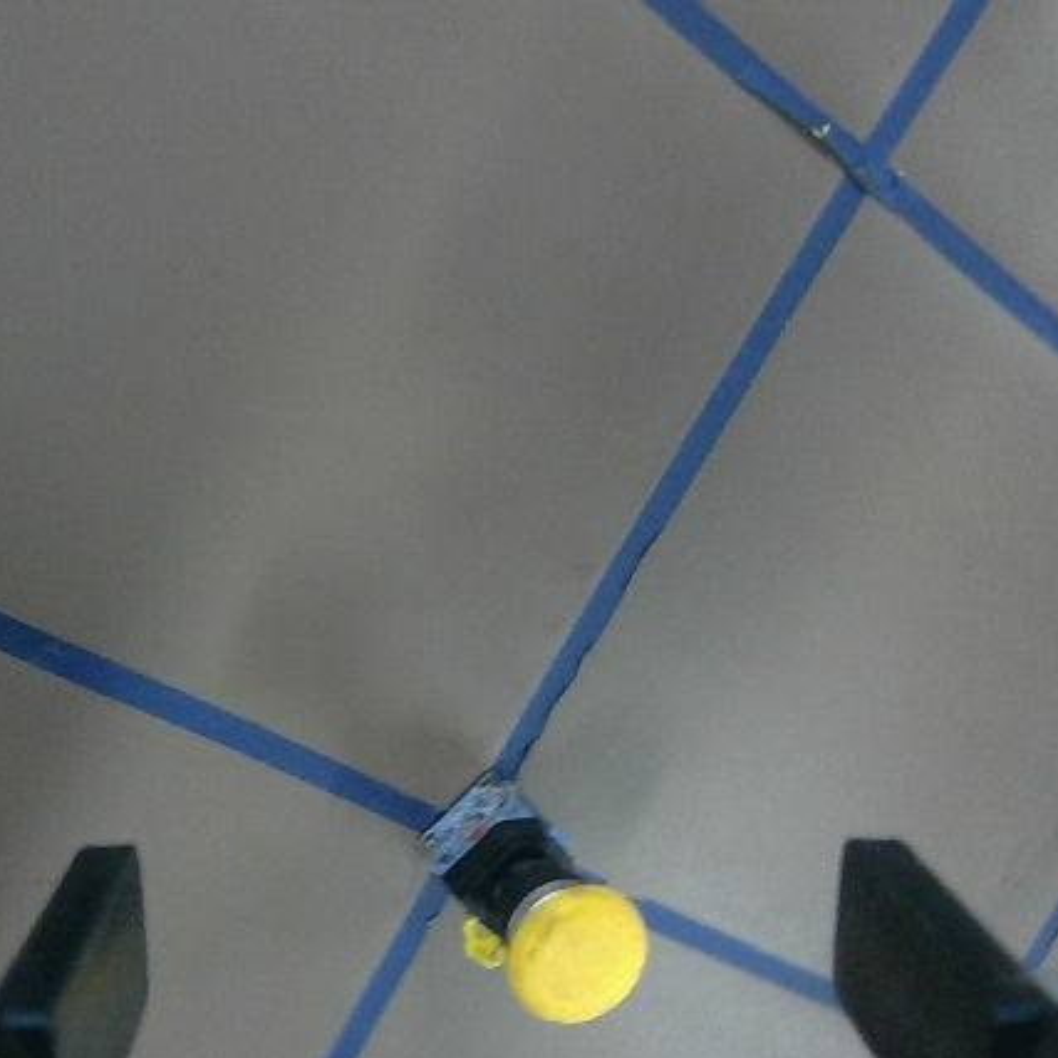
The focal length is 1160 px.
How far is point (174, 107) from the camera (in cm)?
31.0
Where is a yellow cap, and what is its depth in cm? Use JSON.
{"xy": [578, 947], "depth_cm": 32.7}
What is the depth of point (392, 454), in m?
0.347
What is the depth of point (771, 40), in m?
0.350
